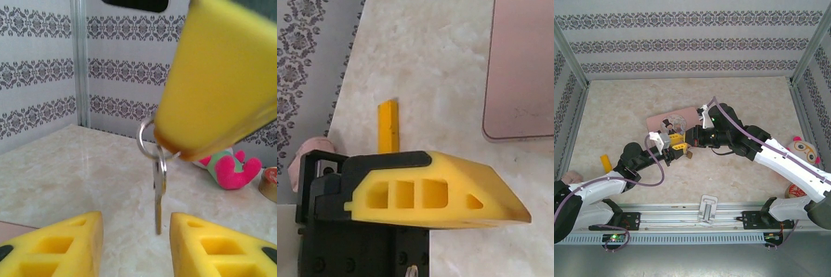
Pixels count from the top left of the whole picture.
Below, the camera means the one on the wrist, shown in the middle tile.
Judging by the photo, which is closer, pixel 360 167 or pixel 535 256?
pixel 360 167

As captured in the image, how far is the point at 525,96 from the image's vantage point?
0.291 m

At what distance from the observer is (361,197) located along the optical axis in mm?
139

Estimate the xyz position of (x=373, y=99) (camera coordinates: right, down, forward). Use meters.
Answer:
(-0.067, -0.060, 0.584)

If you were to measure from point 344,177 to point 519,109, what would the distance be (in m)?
0.188

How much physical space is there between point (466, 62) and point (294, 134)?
38.6 cm

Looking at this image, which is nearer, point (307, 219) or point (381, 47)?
point (307, 219)

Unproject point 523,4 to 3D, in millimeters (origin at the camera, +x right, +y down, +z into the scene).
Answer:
(88, -109, 311)

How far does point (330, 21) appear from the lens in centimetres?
69.5

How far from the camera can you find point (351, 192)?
0.466ft

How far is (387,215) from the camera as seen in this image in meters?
0.132

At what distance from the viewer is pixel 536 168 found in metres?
0.364

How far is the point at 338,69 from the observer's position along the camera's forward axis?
2.380 ft

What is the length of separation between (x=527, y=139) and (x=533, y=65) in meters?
0.059

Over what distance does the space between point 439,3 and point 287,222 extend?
42.7 centimetres

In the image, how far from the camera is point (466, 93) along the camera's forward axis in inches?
17.69

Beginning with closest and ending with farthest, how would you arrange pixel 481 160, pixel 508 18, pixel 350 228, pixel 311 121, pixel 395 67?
pixel 350 228 → pixel 508 18 → pixel 481 160 → pixel 395 67 → pixel 311 121
